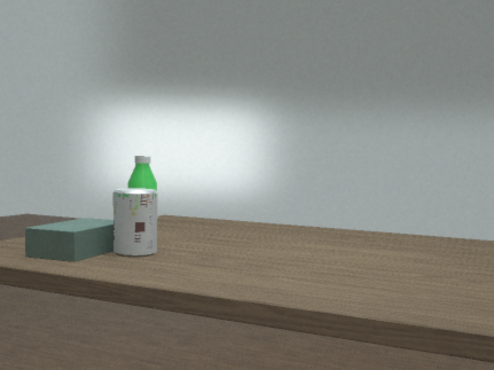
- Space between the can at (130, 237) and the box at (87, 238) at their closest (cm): 0.7 centimetres
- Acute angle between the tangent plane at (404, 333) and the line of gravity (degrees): 0 degrees
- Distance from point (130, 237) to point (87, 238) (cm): 6.8 centimetres
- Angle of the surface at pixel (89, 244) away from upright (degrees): 0 degrees
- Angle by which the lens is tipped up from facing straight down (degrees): 87 degrees
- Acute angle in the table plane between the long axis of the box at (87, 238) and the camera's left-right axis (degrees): 71 degrees
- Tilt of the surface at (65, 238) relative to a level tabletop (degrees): 90 degrees
